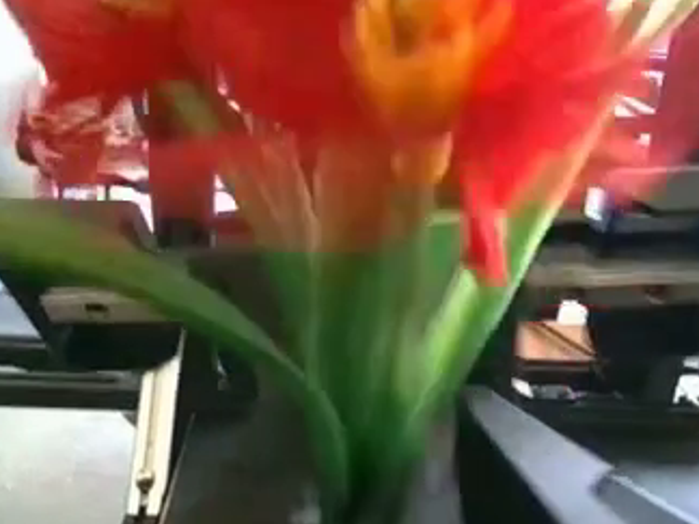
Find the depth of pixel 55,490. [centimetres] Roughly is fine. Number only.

165

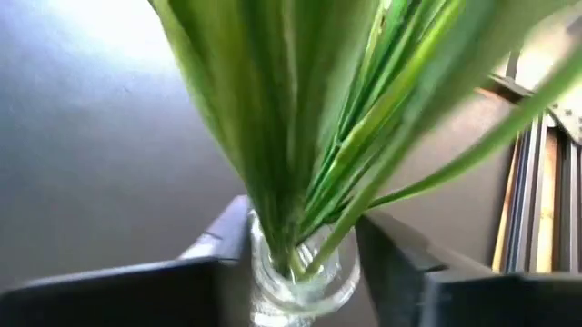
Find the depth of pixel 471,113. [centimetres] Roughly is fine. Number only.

40

